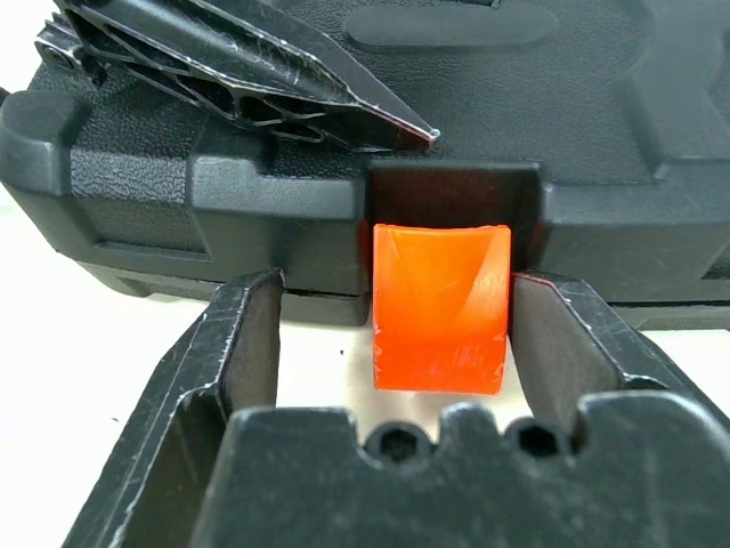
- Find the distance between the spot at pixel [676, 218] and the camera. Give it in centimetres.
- About 8.7 cm
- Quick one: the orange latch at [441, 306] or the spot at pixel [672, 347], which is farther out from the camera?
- The spot at pixel [672, 347]
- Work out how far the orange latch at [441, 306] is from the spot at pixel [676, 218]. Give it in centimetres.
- About 4.9 cm
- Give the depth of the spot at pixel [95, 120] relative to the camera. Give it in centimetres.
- About 10.7 cm
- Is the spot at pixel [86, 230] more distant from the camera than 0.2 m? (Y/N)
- N
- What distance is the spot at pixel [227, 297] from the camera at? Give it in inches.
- About 3.4 in
